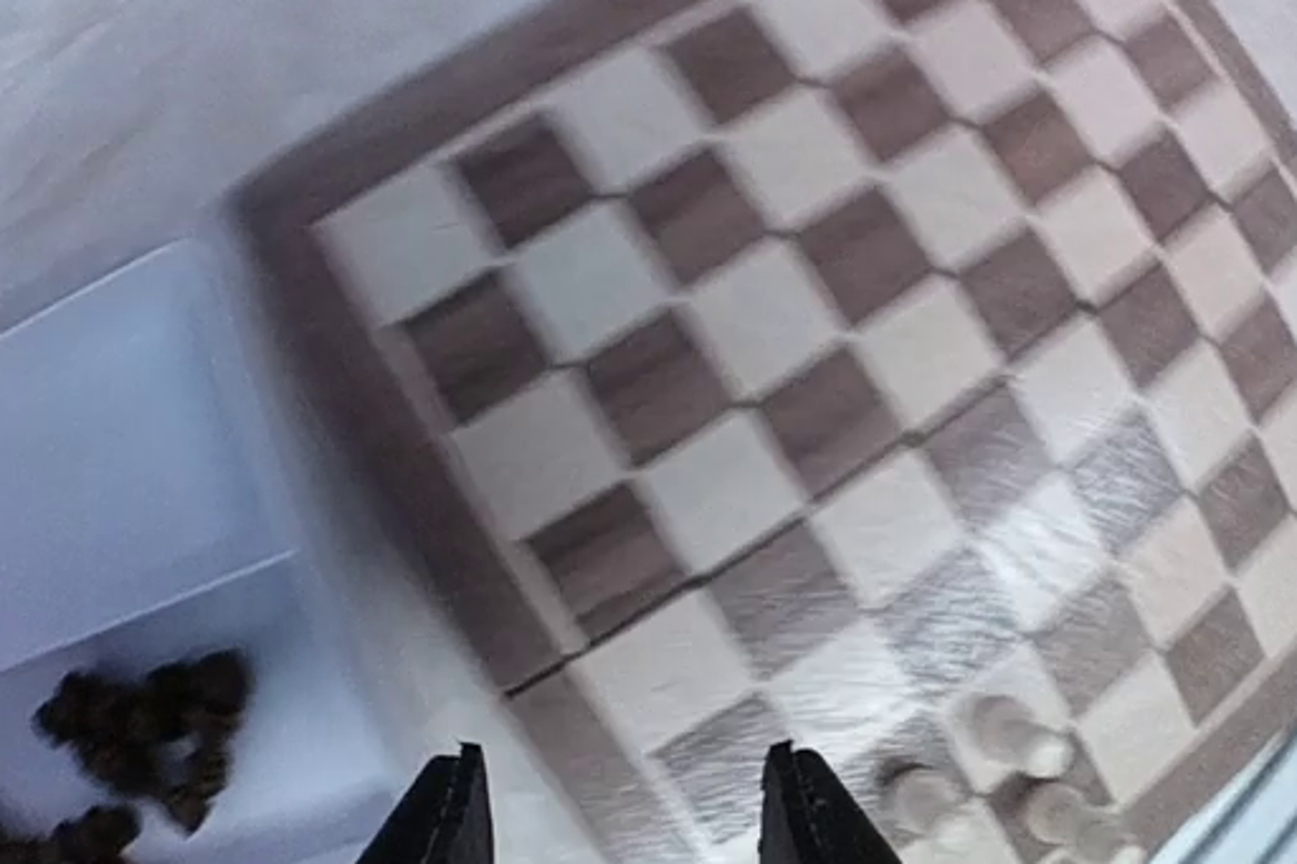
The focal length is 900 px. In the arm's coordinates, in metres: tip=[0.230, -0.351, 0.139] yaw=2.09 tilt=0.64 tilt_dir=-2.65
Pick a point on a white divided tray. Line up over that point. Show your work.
White divided tray: at (79, 500)
Going straight down, the gripper lands at: (613, 654)
Offset right in the image ≈ -0.154 m
Offset up in the image ≈ 0.034 m
Image right, in the arm's axes = (cos(yaw), sin(yaw)) = (cos(2.09), sin(2.09)) = (-0.496, 0.868)
Image up, in the arm's axes = (-sin(yaw), cos(yaw)) = (-0.868, -0.496)
Move = offset right * image right + offset up * image up = -0.154 * (-0.496, 0.868) + 0.034 * (-0.868, -0.496) = (0.047, -0.151) m
Target = tip + move = (0.230, -0.351) + (0.047, -0.151) = (0.277, -0.502) m
Length of the move = sqrt(0.047^2 + (-0.151)^2) = 0.158 m
Lined up before the move (within 0.02 m)? 0.158 >= 0.02, so no
